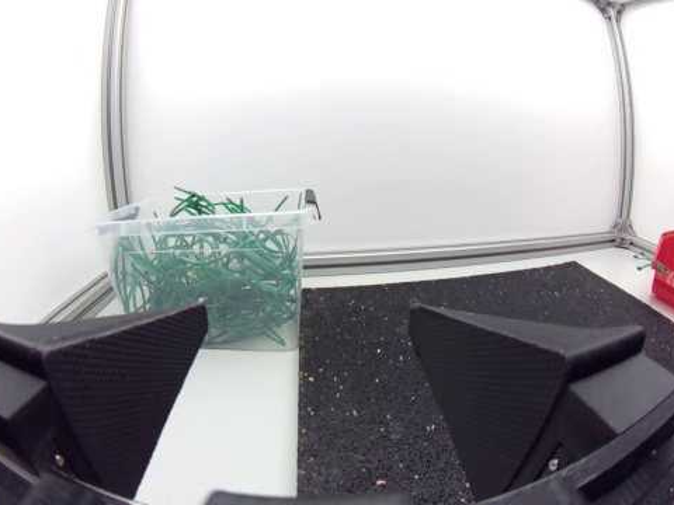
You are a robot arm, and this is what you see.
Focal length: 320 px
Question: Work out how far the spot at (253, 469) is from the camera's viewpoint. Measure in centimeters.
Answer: 20.8

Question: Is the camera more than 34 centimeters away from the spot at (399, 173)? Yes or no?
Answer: yes

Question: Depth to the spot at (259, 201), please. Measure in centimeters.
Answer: 46.7

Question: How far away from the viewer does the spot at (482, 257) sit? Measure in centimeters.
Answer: 64.1

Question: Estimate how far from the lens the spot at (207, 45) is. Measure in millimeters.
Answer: 482

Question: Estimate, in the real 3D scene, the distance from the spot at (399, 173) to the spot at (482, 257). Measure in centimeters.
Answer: 25.7

